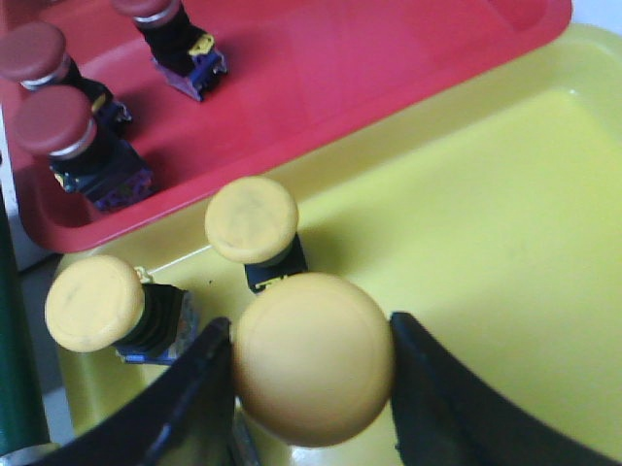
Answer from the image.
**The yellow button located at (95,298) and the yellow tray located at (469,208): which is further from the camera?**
the yellow tray

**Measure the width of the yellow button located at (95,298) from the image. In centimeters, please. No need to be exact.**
I'd put it at 4 centimeters.

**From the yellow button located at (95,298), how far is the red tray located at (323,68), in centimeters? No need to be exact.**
Straight line: 20 centimeters.

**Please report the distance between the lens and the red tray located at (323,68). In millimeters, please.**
Close to 310 millimeters.

